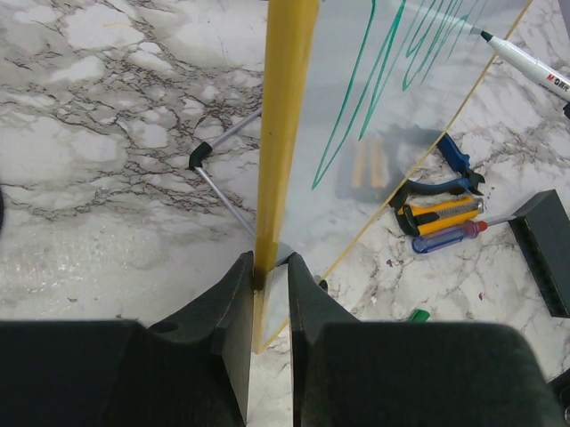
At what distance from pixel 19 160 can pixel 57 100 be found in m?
0.054

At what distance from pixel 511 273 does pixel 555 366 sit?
0.147 metres

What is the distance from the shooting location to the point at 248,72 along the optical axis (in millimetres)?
341

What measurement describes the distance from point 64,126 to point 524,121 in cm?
62.7

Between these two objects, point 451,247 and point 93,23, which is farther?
point 451,247

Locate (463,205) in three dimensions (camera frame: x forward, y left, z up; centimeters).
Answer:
(42.7, -21.6, 1.5)

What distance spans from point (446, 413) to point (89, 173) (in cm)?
28.9

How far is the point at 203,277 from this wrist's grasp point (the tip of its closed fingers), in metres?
0.153

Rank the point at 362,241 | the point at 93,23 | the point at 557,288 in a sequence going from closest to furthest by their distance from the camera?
1. the point at 93,23
2. the point at 362,241
3. the point at 557,288

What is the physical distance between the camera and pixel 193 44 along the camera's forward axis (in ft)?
1.049

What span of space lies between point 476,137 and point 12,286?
0.544 metres

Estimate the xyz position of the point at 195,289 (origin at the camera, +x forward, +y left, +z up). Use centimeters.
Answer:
(28.2, 7.5, -5.8)

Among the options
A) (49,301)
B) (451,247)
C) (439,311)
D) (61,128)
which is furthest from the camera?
(451,247)

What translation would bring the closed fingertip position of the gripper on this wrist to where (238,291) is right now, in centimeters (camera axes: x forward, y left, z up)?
(-4.9, 0.8, -0.2)

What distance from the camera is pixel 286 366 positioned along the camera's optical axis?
12.04 inches

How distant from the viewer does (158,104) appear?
11.63 inches

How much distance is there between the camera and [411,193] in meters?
0.411

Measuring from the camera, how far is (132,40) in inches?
11.61

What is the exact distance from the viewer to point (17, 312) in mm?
228

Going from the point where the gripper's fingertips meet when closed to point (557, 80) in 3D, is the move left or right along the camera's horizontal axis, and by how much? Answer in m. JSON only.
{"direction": "right", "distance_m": 0.159}

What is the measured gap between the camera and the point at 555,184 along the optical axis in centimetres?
56.3

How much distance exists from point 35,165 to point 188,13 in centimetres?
19.3

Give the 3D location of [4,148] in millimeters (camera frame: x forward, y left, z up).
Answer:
(241, 198, 49)

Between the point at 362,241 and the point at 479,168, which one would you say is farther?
the point at 479,168

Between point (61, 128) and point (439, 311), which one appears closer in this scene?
point (61, 128)

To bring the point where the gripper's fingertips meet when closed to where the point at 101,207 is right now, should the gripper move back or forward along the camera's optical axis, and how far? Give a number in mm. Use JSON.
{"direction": "forward", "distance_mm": 113}

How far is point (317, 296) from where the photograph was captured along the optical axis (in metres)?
0.096
